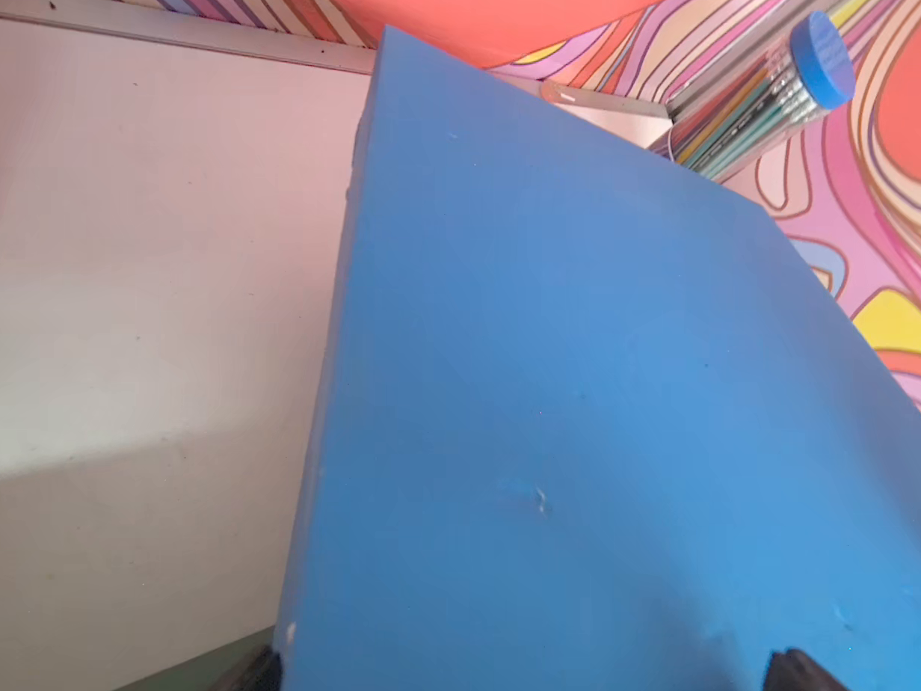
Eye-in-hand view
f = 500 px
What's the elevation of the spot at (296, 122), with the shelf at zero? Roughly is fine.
Its height is 0 millimeters.
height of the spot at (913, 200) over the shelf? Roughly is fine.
Its height is 184 millimeters.
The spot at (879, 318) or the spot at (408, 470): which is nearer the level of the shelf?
It's the spot at (879, 318).
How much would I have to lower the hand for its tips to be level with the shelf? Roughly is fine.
The drop is 233 millimeters.
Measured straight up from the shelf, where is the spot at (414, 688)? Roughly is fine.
Its height is 241 millimeters.
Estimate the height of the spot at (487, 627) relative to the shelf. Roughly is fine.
Its height is 241 millimeters.
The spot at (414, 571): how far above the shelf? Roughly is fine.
It's 234 millimeters up.
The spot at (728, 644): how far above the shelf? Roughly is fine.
It's 251 millimeters up.
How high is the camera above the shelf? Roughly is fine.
The camera is at 319 millimeters.
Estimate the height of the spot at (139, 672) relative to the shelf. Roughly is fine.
It's 0 millimeters up.
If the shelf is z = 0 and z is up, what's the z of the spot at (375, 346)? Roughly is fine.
Its height is 214 millimeters.
